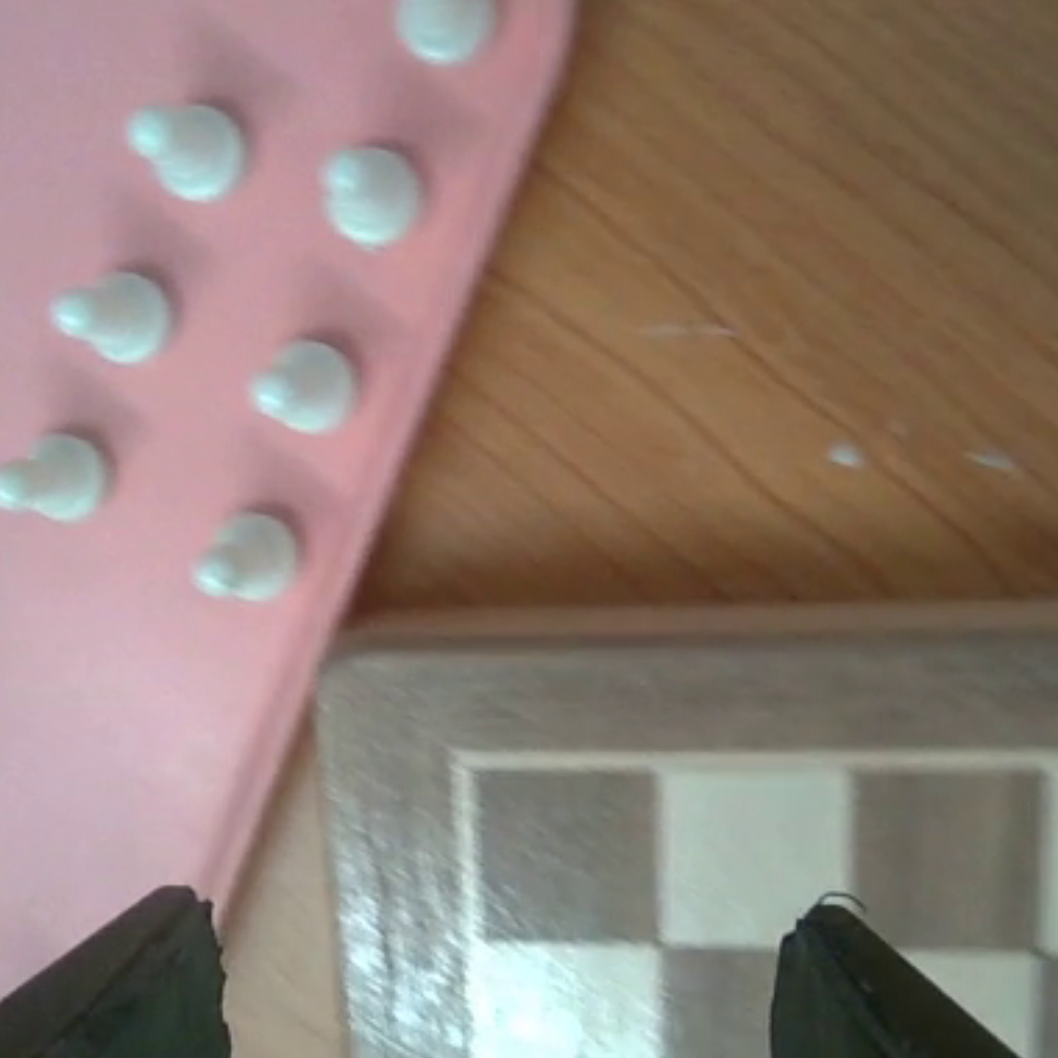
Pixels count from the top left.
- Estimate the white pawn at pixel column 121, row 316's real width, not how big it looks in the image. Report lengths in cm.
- 1.7 cm.
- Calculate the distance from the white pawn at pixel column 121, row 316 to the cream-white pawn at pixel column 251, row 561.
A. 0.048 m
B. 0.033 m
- A
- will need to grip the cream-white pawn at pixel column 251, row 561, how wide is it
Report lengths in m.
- 0.017 m.
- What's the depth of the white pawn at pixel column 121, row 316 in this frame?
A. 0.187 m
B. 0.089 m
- A
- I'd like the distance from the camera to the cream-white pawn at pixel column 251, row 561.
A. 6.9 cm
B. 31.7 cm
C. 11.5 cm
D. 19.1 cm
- D
